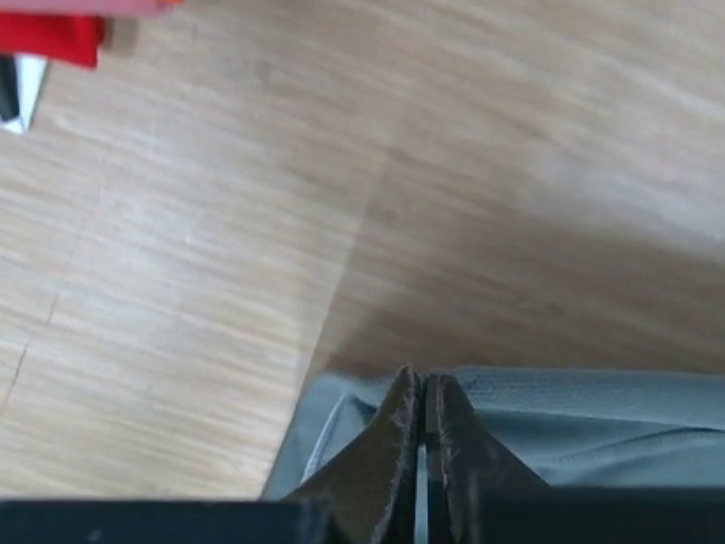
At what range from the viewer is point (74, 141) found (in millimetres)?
234

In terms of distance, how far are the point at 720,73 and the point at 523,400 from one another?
0.417ft

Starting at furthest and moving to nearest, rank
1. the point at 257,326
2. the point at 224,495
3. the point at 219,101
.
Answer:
the point at 224,495, the point at 257,326, the point at 219,101

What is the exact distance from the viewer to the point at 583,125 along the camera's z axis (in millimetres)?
213

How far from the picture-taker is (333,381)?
0.251 meters

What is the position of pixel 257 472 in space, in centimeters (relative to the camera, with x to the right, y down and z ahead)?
(-4.0, 7.7, 26.8)

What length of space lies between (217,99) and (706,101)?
0.153 m

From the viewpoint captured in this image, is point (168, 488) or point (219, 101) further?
point (168, 488)

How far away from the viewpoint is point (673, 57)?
0.669 ft

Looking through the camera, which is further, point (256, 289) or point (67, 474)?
point (67, 474)

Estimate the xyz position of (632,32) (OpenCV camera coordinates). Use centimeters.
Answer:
(8.2, -7.2, 20.3)

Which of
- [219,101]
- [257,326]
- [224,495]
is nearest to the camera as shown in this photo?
[219,101]

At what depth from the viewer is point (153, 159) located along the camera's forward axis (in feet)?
0.765

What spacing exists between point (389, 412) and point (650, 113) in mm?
147

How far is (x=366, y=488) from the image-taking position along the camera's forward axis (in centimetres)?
8.4

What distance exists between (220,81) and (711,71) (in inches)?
5.98

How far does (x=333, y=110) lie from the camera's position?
221 mm

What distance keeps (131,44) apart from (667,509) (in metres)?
0.223

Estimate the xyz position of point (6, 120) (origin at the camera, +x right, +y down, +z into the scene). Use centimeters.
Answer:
(-10.9, -4.6, 22.8)

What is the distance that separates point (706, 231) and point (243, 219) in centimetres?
15.4

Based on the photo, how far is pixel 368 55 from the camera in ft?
0.705

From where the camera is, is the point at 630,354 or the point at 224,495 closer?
the point at 630,354

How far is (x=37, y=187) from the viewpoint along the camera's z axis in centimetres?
24.1
